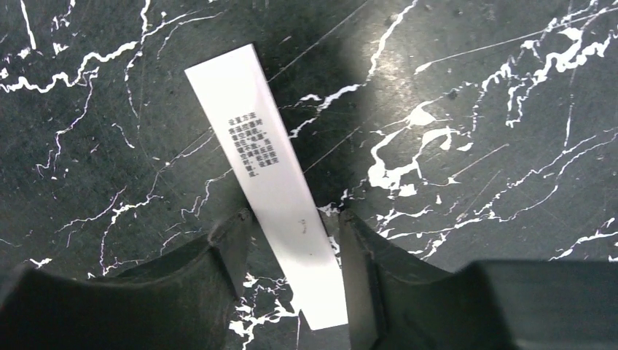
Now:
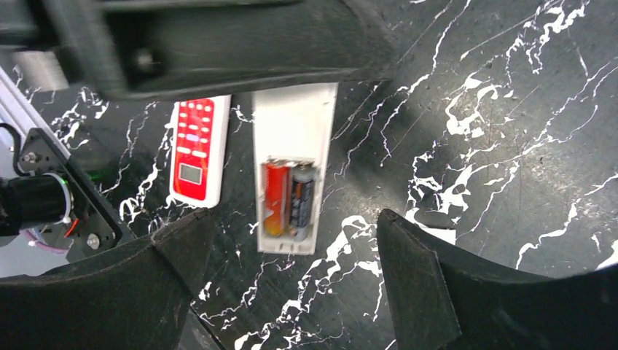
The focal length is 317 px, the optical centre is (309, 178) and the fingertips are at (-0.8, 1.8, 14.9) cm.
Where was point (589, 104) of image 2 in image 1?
[550, 183]
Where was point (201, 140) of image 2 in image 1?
out of view
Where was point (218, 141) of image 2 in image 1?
out of view
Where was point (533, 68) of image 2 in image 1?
[509, 118]
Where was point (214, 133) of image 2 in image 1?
out of view
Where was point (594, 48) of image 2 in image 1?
[590, 110]
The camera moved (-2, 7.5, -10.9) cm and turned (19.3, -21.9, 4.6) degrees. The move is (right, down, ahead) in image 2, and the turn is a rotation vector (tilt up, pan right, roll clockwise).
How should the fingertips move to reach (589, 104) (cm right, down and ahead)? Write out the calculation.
In image 1: (550, 183)
Lens distortion: small
Corrected for the turn = (550, 183) rotated by (-19.3, 21.9, -4.6) degrees = (881, 292)
Shift in x = 881 − 589 = 292 px
Pixels from centre = 881 − 309 = 572 px
Depth = (focal length × move right − pixels from centre × move ahead) / shift = (317 × (-2) − 572 × (-10.9)) / 292 = (-634 − (-6234.8)) / 292 = 5600.8 / 292 = 19.2 cm
Right of the camera ≈ 17.2 cm
Down from the camera ≈ -4.5 cm
From the fingertips = (right, down, depth) − fingertips = (17.2, -4.5, 19.2) − (-0.8, 1.8, 14.9) = (18.0, -6.3, 4.3) cm
Is that point where the fingertips would close? no
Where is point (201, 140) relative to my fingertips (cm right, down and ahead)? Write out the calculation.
In image 1: out of view, so can't triangulate
Depth by eye ≈ 28.9 cm
Right of the camera = (x − centre x) × depth / focal length = (201 − 309) × 28.9 / 317 = -9.8 cm
Down from the camera = (y − centre y) × depth / focal length = (140 − 178) × 28.9 / 317 = -3.5 cm
From the fingertips = (right, down, depth) − fingertips = (-9.8, -3.5, 28.9) − (-0.8, 1.8, 14.9) = (-9.0, -5.3, 14.0) cm
Is that point where the fingertips would close? no
